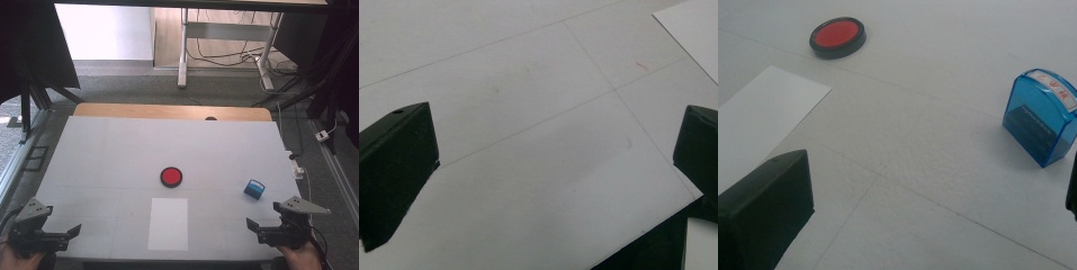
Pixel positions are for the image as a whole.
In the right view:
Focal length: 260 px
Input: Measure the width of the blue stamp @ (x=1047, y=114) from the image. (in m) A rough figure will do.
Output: Somewhere near 0.06 m.
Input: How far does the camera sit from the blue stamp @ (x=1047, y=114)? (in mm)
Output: Looks like 162 mm.
